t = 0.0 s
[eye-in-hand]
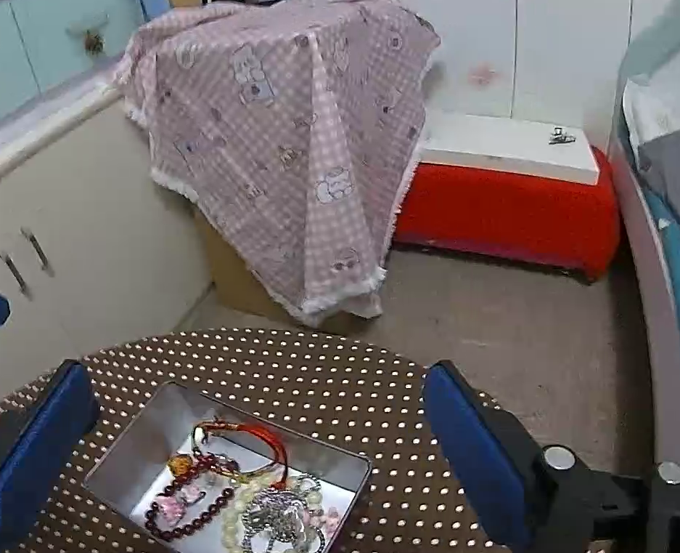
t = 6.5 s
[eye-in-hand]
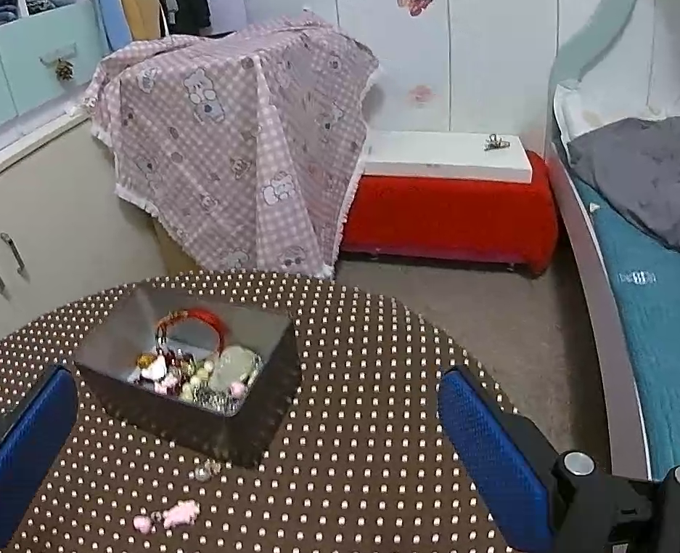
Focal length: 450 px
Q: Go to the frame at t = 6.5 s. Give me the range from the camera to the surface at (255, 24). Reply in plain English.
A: 1418 millimetres, roughly.
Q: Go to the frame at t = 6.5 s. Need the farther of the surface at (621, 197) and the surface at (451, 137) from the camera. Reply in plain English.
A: My answer is the surface at (451, 137).
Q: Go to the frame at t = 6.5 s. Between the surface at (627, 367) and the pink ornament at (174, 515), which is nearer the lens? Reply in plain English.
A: Going with the pink ornament at (174, 515).
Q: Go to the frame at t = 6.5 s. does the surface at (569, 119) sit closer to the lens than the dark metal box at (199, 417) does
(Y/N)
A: N
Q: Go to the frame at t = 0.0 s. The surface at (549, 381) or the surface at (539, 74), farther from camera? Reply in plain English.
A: The surface at (539, 74) sits farther back.
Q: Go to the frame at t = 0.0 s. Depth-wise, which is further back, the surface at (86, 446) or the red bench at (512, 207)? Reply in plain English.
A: the red bench at (512, 207)
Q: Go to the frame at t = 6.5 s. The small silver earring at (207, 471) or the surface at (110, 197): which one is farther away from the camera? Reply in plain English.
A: The more distant is the surface at (110, 197).
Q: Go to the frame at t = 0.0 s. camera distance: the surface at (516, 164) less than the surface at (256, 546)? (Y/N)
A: N
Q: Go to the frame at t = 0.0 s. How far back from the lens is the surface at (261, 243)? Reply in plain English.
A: The camera is 1077 millimetres from the surface at (261, 243).
